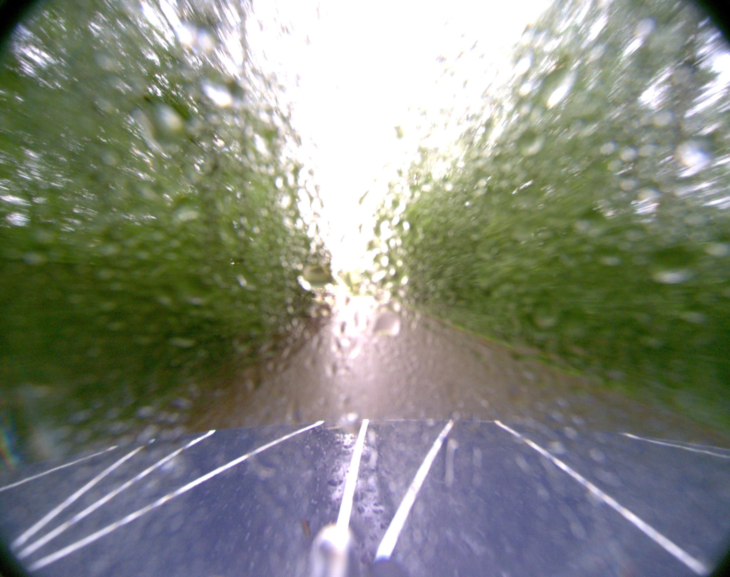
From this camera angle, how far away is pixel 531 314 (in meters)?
7.29

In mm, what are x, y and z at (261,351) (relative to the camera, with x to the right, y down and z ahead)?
(-2526, 1435, 6159)

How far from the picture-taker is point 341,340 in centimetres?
813

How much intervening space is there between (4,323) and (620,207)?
12.4m

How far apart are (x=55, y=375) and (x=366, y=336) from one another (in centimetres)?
667

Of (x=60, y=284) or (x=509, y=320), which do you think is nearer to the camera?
(x=60, y=284)

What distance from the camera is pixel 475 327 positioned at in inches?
370

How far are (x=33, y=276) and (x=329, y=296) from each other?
120 feet

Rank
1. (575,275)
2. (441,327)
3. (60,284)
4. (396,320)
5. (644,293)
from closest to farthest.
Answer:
1. (60,284)
2. (644,293)
3. (575,275)
4. (441,327)
5. (396,320)

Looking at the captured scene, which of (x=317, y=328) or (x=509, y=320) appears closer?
(x=509, y=320)

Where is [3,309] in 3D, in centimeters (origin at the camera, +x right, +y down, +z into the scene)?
(-449, 22, 317)

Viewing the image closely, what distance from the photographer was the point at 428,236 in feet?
53.0

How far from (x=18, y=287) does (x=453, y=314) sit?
13073mm

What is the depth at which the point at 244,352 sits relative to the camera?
6.82 meters

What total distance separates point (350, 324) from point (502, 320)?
6107 millimetres

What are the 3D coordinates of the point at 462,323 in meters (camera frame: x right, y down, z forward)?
(4.06, 1.33, 10.77)

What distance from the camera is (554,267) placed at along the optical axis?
220 inches

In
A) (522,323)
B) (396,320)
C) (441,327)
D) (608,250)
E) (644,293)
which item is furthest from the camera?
(396,320)

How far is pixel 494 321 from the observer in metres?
8.32

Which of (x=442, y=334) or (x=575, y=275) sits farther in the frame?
(x=442, y=334)

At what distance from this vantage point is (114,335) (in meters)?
4.54

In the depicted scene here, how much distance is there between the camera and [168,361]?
457 cm

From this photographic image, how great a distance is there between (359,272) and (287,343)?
197 ft
